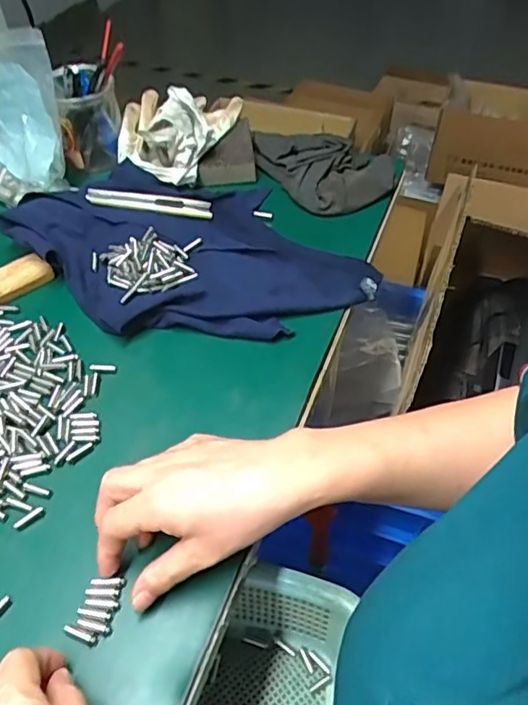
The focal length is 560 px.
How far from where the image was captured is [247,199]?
61.2 centimetres

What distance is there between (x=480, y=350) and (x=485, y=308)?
61mm

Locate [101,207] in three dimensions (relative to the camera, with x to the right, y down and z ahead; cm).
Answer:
(-16.4, -14.7, 56.6)

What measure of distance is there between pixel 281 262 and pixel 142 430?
215 mm

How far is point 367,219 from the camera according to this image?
1.967 ft

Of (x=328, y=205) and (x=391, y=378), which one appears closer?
(x=328, y=205)

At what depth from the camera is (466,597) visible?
0.715 feet

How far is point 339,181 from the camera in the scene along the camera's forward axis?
23.96 inches

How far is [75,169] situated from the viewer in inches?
25.56

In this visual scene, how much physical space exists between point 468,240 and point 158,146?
0.456 metres

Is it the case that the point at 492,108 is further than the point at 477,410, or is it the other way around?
the point at 492,108

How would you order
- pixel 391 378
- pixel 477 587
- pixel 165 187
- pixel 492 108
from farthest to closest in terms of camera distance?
1. pixel 492 108
2. pixel 391 378
3. pixel 165 187
4. pixel 477 587

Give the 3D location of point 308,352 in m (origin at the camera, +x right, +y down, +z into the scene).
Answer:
(0.039, 0.000, 0.485)

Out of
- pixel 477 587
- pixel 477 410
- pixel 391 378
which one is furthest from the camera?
pixel 391 378

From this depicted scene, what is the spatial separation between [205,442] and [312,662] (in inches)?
9.06

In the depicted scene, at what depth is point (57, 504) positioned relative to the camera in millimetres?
397

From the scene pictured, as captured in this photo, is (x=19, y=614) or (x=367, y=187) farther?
(x=367, y=187)

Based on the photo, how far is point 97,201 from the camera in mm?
569

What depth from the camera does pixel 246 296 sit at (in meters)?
0.504

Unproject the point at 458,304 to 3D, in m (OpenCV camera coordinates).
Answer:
(0.275, -0.068, 0.788)

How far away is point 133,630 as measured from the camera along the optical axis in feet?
1.126

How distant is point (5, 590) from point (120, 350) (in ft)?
0.670

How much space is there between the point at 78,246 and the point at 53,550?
29.3 centimetres
